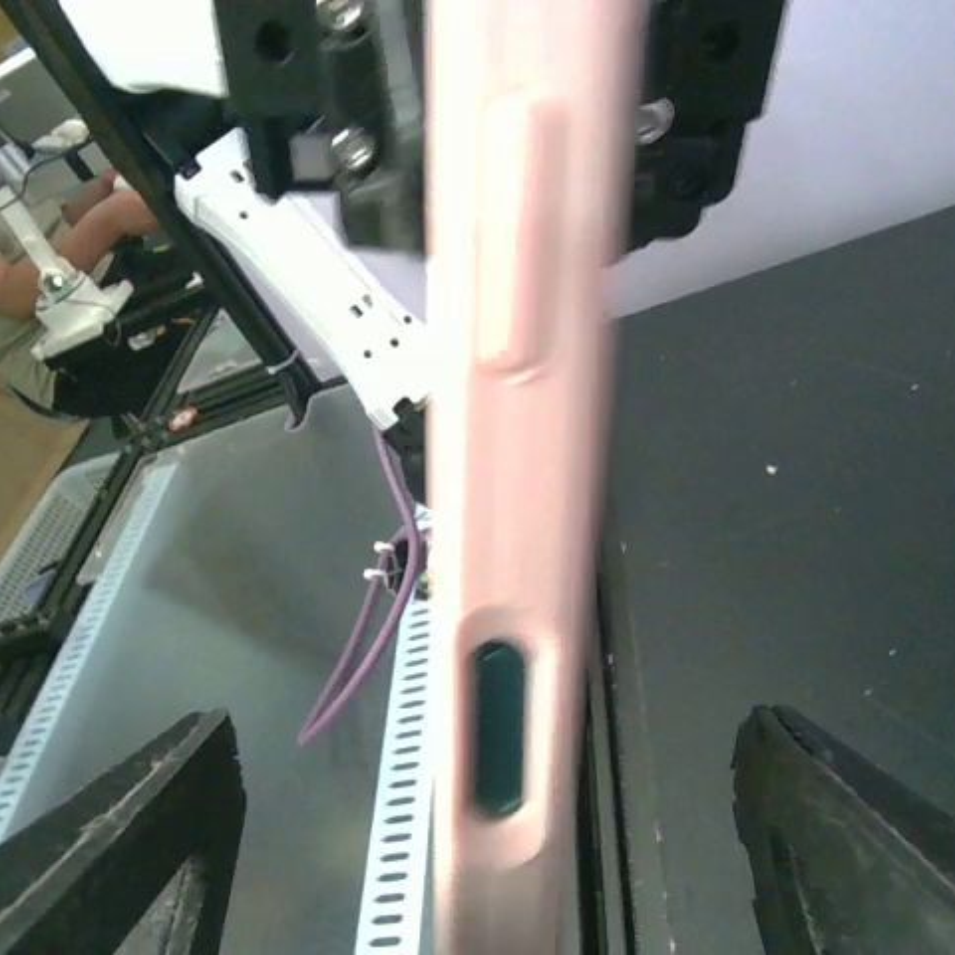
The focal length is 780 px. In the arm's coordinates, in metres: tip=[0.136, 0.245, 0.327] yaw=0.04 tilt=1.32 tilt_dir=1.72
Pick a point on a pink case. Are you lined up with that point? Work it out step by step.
Pink case: pixel (530, 78)
Spot straight below the gripper: below the image
Error right in the image ≈ 0.030 m
Error up in the image ≈ 0.001 m
Image right, in the arm's axes = (cos(yaw), sin(yaw)) = (cos(0.04), sin(0.04)) = (0.999, 0.040)
Image up, in the arm's axes = (-sin(yaw), cos(yaw)) = (-0.040, 0.999)
Move = error right * image right + error up * image up = 0.030 * (0.999, 0.040) + 0.001 * (-0.040, 0.999) = (0.030, 0.002) m
Goal = tip + move = (0.136, 0.245) + (0.030, 0.002) = (0.166, 0.247) m
Length of the move = sqrt(0.030^2 + 0.002^2) = 0.030 m
Lined up (within 0.02 m)? 0.030 >= 0.02, so no
